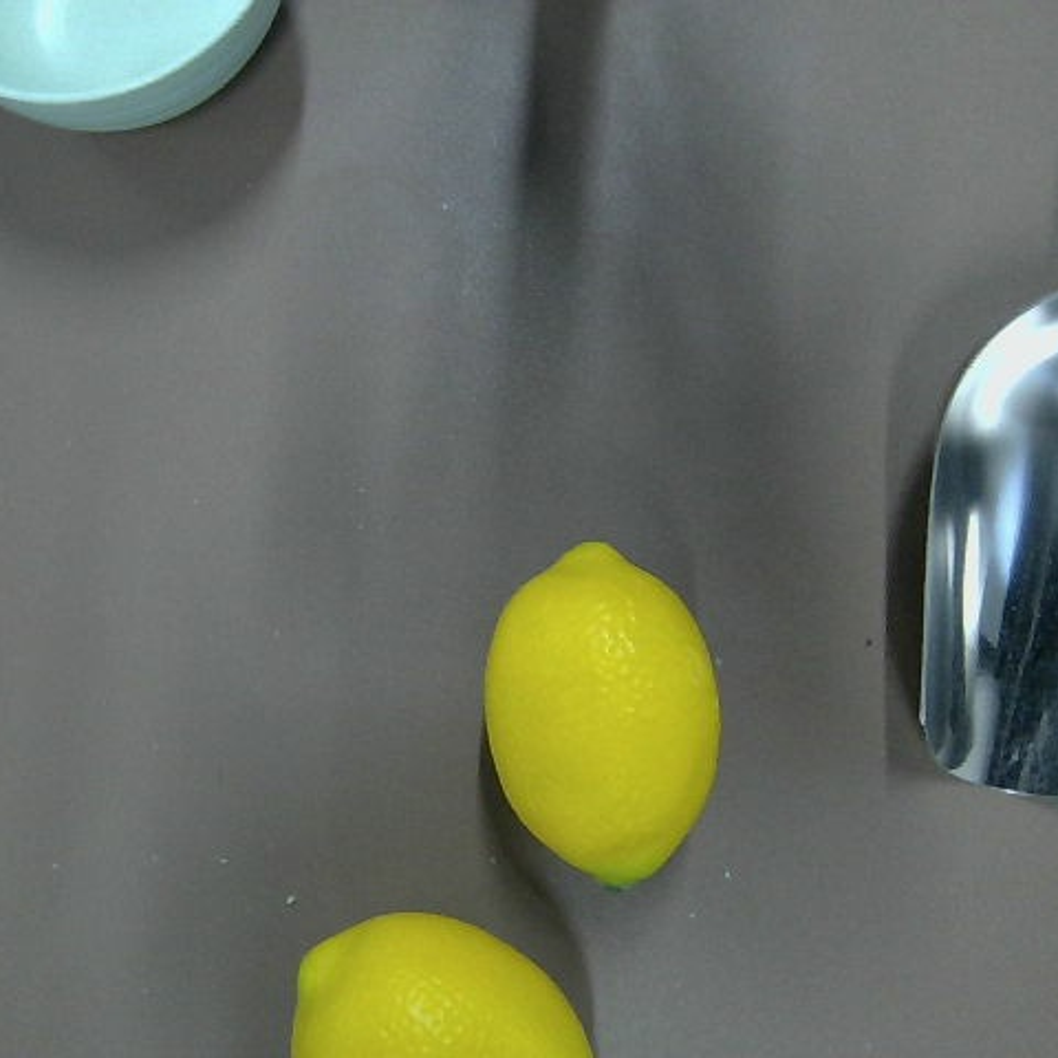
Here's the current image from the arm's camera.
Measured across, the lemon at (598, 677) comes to 2.8 inches.
